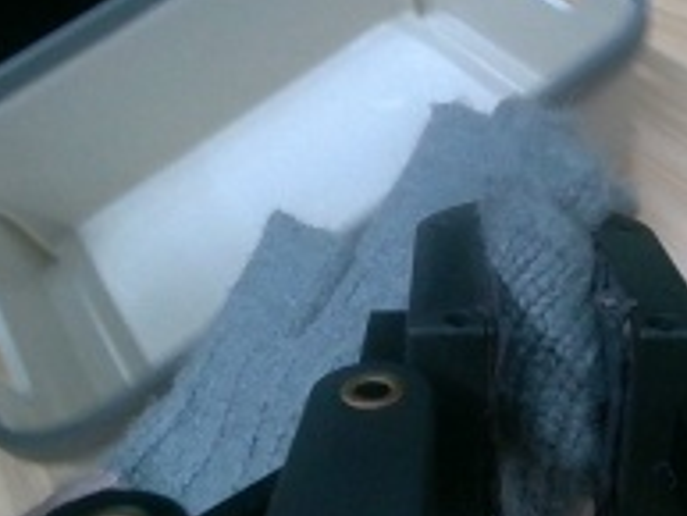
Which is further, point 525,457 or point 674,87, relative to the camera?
point 674,87

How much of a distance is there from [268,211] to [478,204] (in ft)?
0.913

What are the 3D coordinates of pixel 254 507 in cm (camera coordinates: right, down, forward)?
(-0.7, 2.1, 6.7)

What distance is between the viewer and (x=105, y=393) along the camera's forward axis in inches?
13.09

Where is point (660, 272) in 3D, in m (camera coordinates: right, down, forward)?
(0.035, 0.002, 0.082)

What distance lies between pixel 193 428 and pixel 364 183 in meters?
0.260

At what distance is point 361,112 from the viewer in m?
0.391

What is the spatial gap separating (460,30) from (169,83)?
0.150 metres

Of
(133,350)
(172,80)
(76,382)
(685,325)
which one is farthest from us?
(172,80)

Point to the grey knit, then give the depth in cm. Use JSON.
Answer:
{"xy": [535, 275], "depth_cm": 8.7}

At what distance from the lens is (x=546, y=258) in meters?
0.089

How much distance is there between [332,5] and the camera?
0.404m

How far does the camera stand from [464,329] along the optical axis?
73 millimetres

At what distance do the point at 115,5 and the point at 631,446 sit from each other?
0.334 meters

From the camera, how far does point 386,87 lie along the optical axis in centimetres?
39.5

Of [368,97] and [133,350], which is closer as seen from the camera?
[133,350]

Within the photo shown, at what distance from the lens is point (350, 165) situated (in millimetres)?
372

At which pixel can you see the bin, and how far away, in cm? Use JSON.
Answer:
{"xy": [19, 115], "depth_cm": 36.0}

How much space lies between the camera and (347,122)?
39.0 centimetres
